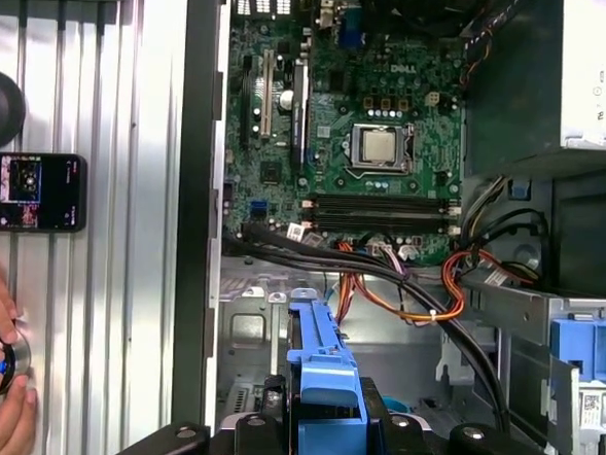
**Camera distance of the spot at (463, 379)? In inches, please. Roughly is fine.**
~15 inches

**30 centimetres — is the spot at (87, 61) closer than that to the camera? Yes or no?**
No

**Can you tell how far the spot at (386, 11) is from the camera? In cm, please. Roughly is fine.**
~34 centimetres

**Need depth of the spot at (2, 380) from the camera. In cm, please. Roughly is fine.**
~38 centimetres

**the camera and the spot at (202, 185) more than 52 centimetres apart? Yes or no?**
No

